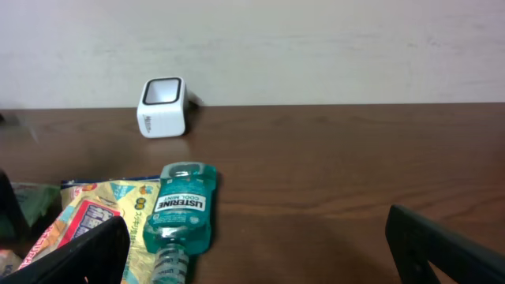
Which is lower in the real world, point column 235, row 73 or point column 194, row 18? Point column 235, row 73 is lower.
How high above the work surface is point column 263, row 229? Its height is 0.0 centimetres.
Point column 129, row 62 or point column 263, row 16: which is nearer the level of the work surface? Point column 129, row 62 is lower.
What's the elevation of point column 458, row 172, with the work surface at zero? It's 0.0 centimetres up.
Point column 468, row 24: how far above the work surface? It's 16.4 centimetres up.
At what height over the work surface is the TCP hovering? The drop is 16.8 centimetres.
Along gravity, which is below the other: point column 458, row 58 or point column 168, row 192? It's point column 168, row 192.
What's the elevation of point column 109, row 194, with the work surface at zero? It's 3.9 centimetres up.
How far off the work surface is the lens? The camera is at 24.7 centimetres.
